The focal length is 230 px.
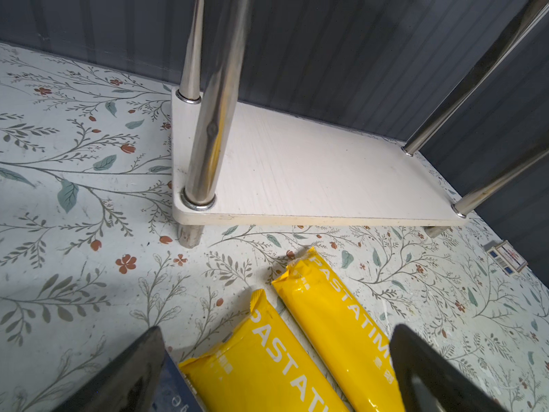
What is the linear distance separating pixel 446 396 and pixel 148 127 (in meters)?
0.383

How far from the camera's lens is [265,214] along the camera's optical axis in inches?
8.88

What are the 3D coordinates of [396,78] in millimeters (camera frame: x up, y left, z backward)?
(320, -327, -614)

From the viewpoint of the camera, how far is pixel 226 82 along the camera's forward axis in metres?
0.143

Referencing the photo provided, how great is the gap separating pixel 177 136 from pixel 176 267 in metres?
0.126

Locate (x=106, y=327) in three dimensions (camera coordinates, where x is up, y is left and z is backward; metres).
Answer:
(-0.087, 0.129, -0.178)

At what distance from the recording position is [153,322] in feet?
0.630

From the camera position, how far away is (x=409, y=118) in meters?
0.753

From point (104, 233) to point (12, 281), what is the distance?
64 mm

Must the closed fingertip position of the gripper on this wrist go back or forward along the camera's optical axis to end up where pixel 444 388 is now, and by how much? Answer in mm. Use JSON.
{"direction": "back", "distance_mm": 29}

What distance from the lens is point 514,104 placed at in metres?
0.619

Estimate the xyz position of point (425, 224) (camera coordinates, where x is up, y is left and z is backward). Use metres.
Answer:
(-0.027, -0.235, -0.355)

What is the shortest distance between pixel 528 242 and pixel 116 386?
0.858 m

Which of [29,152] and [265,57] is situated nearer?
[29,152]

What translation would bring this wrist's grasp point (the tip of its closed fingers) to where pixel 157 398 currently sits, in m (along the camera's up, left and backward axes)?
(-0.057, 0.070, -0.045)

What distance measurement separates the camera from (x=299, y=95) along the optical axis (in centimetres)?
57.0

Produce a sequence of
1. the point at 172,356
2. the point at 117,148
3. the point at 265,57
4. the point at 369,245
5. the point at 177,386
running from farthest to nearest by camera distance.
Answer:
the point at 265,57 → the point at 369,245 → the point at 117,148 → the point at 172,356 → the point at 177,386

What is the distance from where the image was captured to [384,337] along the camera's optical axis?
0.237m

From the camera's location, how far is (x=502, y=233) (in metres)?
0.618

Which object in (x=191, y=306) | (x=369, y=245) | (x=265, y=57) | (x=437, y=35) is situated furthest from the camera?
(x=437, y=35)

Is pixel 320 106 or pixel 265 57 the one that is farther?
pixel 320 106

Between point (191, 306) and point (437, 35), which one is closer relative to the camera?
point (191, 306)

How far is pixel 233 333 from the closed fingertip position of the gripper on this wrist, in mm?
111

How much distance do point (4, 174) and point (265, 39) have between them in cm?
43.4

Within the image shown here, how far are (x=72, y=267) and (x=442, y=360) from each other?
0.827 ft

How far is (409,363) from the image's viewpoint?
8.1 cm

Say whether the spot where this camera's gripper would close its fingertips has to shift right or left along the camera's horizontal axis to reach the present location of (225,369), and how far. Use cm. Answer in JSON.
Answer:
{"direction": "left", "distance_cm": 3.7}
